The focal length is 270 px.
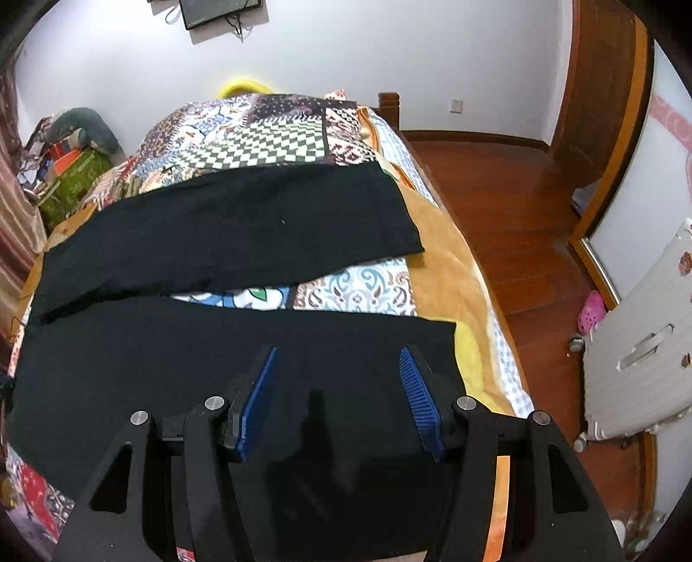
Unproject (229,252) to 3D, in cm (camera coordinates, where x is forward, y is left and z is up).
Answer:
(23.7, 10.2, 3.2)

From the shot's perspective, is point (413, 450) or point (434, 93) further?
point (434, 93)

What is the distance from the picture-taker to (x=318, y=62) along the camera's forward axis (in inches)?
40.16

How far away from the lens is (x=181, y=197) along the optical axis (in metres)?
0.275

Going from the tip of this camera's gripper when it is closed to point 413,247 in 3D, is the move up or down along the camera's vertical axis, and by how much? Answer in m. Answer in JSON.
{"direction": "up", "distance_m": 0.073}

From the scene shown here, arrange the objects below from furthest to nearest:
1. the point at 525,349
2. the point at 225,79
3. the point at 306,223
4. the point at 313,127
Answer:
the point at 225,79 → the point at 525,349 → the point at 313,127 → the point at 306,223

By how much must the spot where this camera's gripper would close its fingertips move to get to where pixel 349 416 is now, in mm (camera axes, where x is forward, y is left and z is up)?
(29, -6, -47)

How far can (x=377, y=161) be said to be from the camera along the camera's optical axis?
330 mm

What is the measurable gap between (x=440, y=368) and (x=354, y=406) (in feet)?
0.231

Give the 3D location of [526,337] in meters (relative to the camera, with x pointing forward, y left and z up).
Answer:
(0.709, -0.620, -0.167)

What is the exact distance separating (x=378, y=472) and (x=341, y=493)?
0.027 m

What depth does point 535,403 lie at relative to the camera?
0.585 metres

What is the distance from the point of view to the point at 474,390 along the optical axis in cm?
19.3

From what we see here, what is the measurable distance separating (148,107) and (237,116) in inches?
45.60

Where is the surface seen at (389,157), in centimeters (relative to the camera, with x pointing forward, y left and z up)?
(50.9, -10.9, 27.3)

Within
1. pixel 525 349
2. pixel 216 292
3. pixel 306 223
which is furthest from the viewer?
pixel 525 349

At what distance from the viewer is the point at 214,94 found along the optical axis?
3.488ft

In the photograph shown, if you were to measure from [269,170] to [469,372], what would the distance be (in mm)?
307

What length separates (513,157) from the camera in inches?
52.01

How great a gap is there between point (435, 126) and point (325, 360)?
1728mm

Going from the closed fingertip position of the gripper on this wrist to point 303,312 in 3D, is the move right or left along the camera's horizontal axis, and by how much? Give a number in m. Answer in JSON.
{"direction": "left", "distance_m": 0.027}

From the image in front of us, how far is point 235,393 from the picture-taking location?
81 mm

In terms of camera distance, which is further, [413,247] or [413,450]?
[413,247]

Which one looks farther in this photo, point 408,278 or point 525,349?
point 525,349

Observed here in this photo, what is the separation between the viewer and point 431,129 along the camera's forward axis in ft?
4.593

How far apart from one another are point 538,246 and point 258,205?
3.748 feet

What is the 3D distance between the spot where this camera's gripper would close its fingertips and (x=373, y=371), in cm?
5.7
